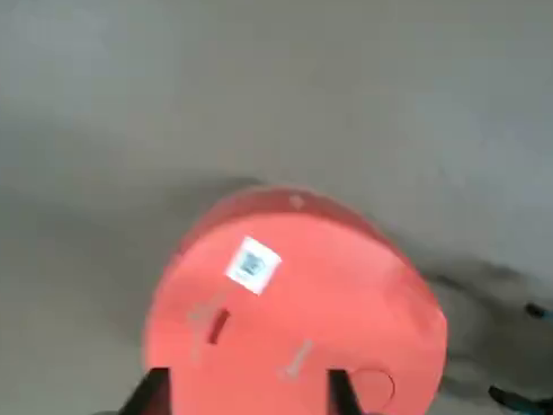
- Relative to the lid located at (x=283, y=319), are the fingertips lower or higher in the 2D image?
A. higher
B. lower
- B. lower
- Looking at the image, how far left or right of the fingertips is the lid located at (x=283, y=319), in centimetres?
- Right by 1.2 centimetres
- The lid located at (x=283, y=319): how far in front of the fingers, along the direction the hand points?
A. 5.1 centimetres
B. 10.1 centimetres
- B. 10.1 centimetres
